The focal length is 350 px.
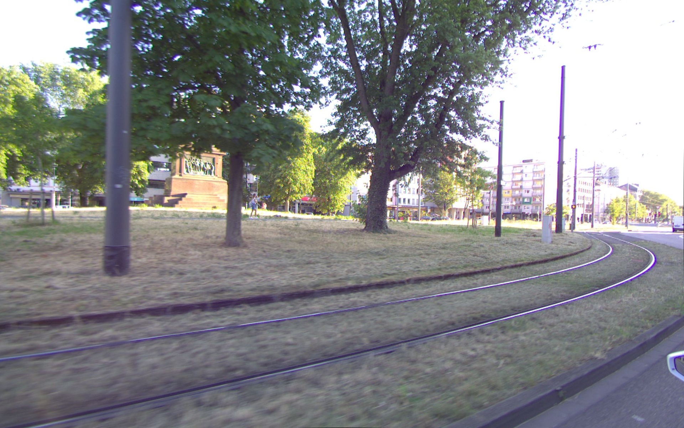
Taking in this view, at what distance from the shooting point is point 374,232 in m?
15.2

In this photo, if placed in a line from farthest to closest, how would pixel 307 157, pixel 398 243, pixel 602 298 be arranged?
pixel 307 157
pixel 398 243
pixel 602 298

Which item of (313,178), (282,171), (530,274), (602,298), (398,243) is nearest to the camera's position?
(602,298)

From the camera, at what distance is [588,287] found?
7.30 m

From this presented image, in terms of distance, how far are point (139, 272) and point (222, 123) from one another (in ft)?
10.6

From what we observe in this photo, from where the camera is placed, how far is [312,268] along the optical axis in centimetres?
723

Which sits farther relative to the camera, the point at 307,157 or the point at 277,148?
the point at 307,157

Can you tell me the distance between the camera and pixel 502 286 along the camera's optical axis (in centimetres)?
703

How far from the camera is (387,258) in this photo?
8.79 m

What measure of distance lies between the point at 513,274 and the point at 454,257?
164cm

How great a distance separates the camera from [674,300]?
18.0ft

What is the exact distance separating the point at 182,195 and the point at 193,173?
2.75 metres

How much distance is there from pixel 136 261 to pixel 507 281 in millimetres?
7691

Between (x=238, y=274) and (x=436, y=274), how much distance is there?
417 centimetres

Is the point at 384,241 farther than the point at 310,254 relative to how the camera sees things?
Yes

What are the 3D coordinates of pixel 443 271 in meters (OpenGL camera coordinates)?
(2.26, -1.21, -8.03)

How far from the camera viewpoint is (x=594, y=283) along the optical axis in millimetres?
7694

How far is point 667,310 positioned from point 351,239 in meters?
7.93

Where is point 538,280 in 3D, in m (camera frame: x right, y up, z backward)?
(4.26, -1.35, -7.71)

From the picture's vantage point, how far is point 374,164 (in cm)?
1639

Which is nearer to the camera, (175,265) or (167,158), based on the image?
(175,265)

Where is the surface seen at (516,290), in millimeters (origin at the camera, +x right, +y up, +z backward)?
(3268, -1355, -6687)

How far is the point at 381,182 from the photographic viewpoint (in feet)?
54.1
